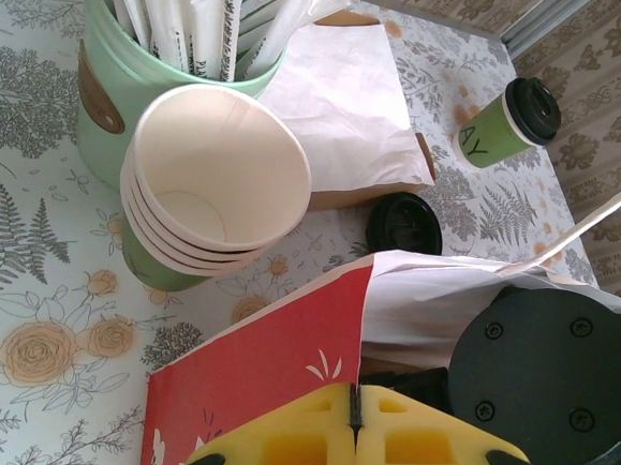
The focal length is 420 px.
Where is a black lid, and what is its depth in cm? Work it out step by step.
Position in the image: (532, 105)
Edges: (513, 80), (554, 137)
Apparent size = √((554 - 513)² + (137 - 80)²) = 70 px
True size ≈ 8.5 cm
Distance = focal length × true size / apparent size = 420 × 8.5 / 70 = 51.0 cm
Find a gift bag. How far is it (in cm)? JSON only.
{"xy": [253, 359], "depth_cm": 15.3}
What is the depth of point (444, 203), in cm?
53.6
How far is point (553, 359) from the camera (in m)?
0.125
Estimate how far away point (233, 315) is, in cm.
34.3
